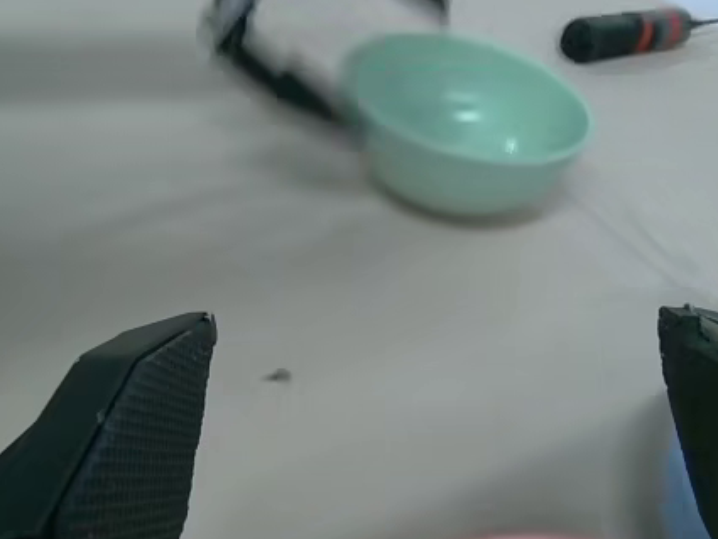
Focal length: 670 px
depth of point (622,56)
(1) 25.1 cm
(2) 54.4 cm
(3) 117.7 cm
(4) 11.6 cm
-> 2
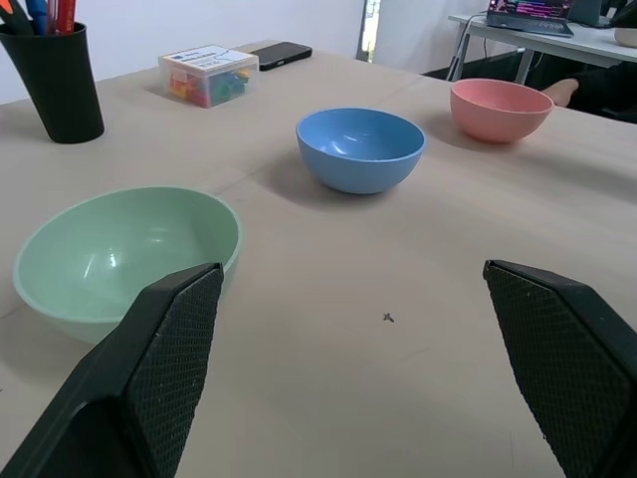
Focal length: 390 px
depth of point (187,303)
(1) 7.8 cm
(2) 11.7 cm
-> 1
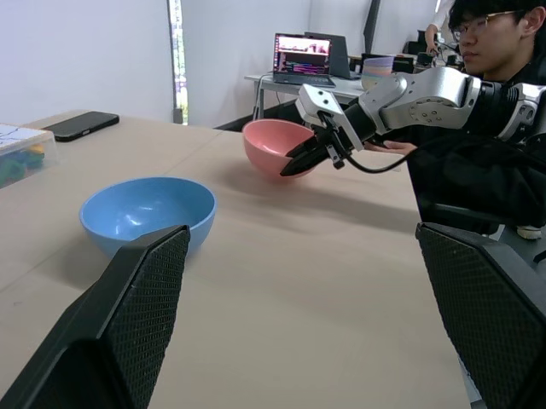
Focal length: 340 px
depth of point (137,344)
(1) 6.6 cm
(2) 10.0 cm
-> 1
